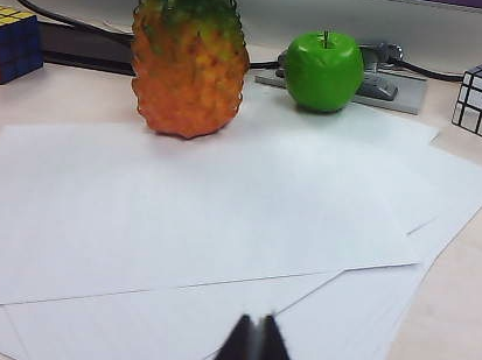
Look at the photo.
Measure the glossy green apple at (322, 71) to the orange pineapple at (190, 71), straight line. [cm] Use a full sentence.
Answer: Taking depth into account, the glossy green apple and the orange pineapple are 12.7 cm apart.
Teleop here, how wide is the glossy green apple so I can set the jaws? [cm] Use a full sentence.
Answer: The real-world width of the glossy green apple is close to 7.5 cm.
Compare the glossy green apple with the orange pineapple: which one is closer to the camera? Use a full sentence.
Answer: Of the glossy green apple and the orange pineapple, nearest the camera position is the orange pineapple.
